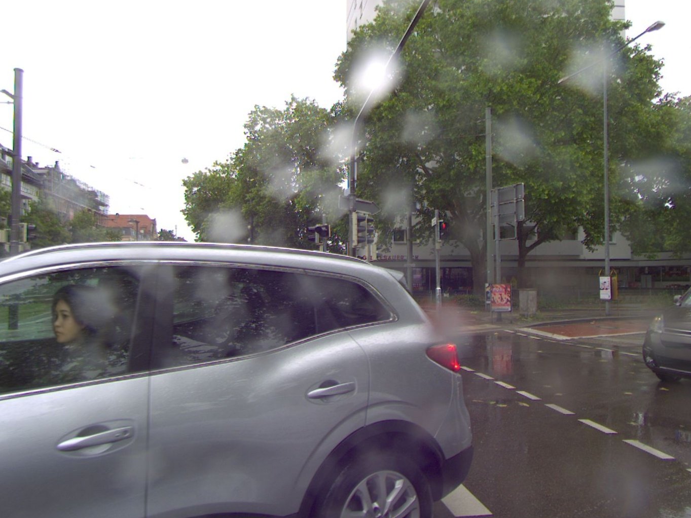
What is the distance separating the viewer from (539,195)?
28.7m

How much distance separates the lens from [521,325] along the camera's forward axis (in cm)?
1543

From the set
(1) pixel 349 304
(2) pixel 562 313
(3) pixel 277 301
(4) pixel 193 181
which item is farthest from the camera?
(4) pixel 193 181

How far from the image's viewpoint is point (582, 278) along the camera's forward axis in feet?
170

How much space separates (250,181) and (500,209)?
43.6 metres

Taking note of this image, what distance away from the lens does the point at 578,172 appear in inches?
1020

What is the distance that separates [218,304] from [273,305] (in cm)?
25

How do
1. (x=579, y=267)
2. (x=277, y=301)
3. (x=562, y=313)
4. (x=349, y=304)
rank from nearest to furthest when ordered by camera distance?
1. (x=277, y=301)
2. (x=349, y=304)
3. (x=562, y=313)
4. (x=579, y=267)

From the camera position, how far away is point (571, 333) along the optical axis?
1379cm

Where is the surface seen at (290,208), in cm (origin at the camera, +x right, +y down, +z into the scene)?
(-621, -535, 5506)

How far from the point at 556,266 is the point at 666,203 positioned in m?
12.7

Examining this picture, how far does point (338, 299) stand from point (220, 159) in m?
72.6

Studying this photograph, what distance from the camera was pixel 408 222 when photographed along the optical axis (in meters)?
41.7

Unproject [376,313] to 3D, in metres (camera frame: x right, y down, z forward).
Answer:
(0.15, 0.27, 2.53)

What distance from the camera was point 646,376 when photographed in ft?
22.8

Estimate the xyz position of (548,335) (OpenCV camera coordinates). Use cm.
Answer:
(519, 189, 1325)

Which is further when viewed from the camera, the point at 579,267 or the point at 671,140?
the point at 579,267

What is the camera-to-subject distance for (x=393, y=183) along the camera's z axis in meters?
30.3

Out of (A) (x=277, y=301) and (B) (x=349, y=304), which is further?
(B) (x=349, y=304)

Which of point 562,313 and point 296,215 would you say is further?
point 296,215

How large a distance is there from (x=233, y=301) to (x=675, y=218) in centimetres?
4575

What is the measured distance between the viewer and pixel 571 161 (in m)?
25.1

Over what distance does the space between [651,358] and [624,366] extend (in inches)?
13.8
